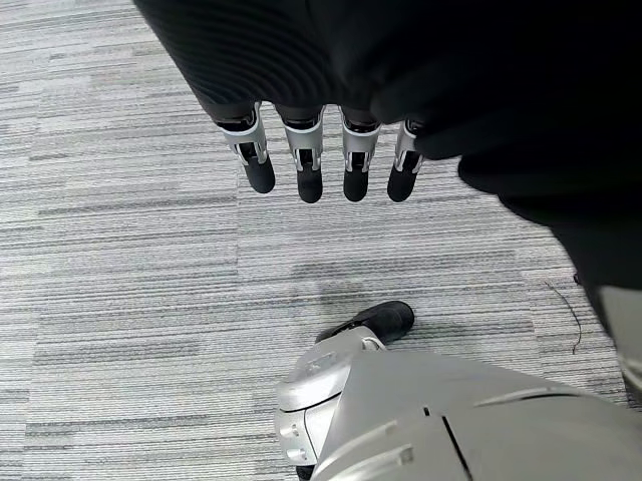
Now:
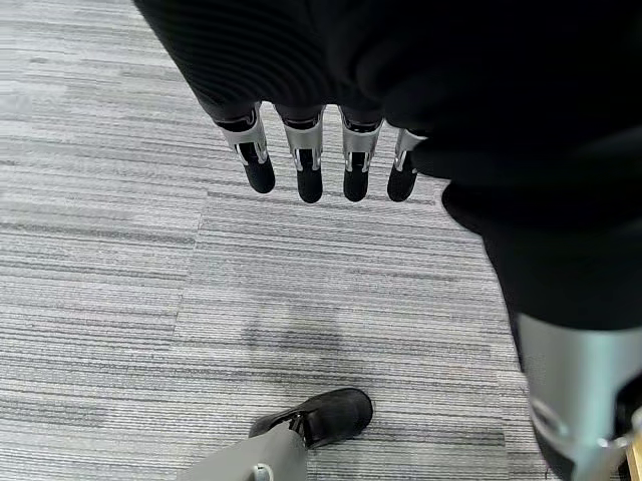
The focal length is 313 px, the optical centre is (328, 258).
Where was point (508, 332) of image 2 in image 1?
[530, 236]
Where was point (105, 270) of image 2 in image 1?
[169, 233]
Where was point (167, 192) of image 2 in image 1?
[203, 159]
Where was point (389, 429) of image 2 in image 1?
[430, 329]
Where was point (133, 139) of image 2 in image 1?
[162, 115]
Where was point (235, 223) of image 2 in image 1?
hidden
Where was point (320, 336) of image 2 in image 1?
[359, 263]
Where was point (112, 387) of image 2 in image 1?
[199, 324]
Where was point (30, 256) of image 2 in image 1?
[103, 231]
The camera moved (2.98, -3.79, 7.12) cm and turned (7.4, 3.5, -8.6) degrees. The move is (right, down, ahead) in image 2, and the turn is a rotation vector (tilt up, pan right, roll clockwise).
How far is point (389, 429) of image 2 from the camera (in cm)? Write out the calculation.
In image 1: (430, 329)
Lens distortion: small
Corrected for the turn = (430, 329) rotated by (-7.4, -3.5, 8.6) degrees = (398, 385)
Disparity in y = 385 - 429 = -44 px
Pixels from centre = 385 - 258 = 127 px
Depth = (focal length × move down - pixels from centre × move ahead) / disparity = (313 × (-3.79) - 127 × 7.12) / (-44) = (-1186.27 - 904.24) / (-44) = -2090.51 / (-44) = 47.5 cm
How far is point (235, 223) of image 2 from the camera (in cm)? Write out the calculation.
In image 1: hidden, so can't triangulate
Estimated depth ≈ 57.4 cm
